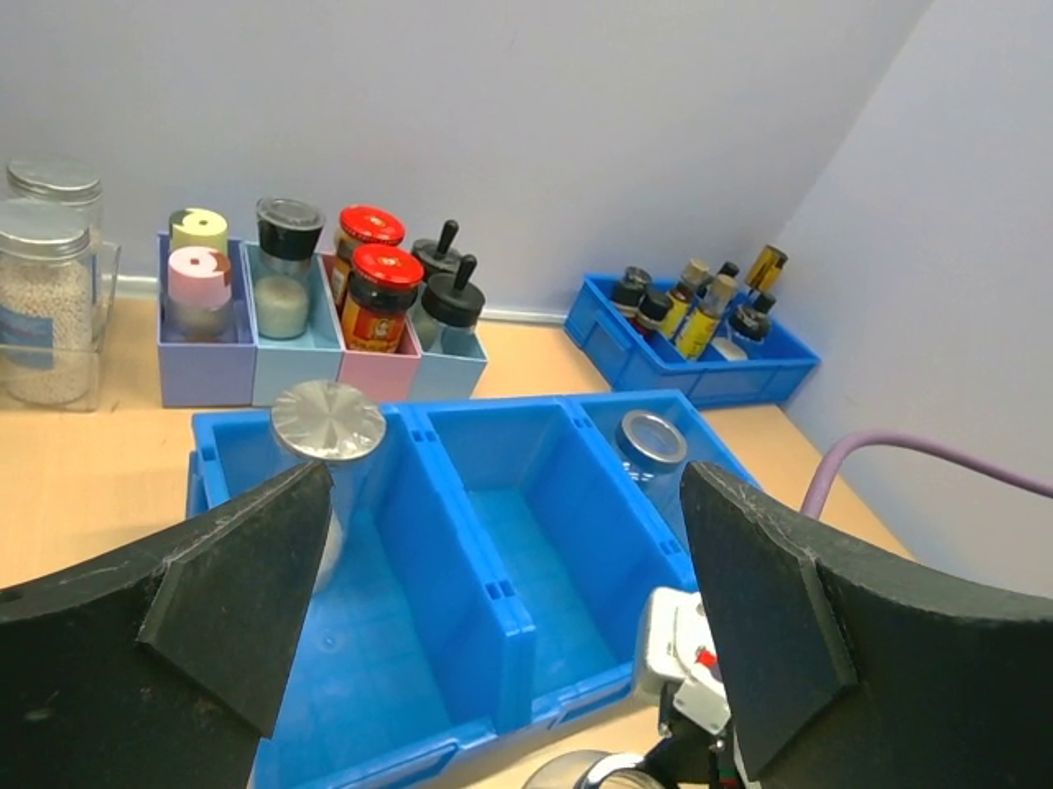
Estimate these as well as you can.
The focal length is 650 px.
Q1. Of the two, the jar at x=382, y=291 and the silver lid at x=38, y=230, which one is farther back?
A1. jar

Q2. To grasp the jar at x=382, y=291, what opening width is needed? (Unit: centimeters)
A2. 5.8

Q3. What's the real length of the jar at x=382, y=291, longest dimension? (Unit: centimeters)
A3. 9.8

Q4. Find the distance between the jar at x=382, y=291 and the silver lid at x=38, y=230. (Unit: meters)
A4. 0.246

